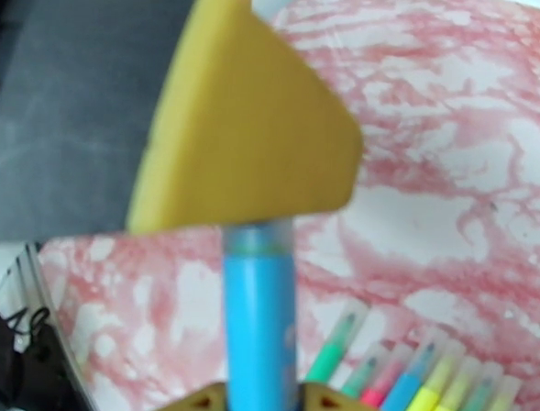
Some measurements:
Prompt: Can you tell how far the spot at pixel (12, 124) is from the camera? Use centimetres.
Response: The camera is 4.4 centimetres from the spot at pixel (12, 124).

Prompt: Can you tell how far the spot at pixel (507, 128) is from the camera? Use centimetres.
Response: The camera is 29.0 centimetres from the spot at pixel (507, 128).

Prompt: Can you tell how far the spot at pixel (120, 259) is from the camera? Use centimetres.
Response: The camera is 41.0 centimetres from the spot at pixel (120, 259).

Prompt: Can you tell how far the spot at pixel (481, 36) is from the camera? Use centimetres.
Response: The camera is 37.4 centimetres from the spot at pixel (481, 36).

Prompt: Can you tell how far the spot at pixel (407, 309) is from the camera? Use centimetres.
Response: The camera is 24.6 centimetres from the spot at pixel (407, 309).

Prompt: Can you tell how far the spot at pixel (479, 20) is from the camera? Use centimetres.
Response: The camera is 39.2 centimetres from the spot at pixel (479, 20).

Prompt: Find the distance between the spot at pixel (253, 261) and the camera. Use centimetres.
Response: Approximately 6.6 centimetres.

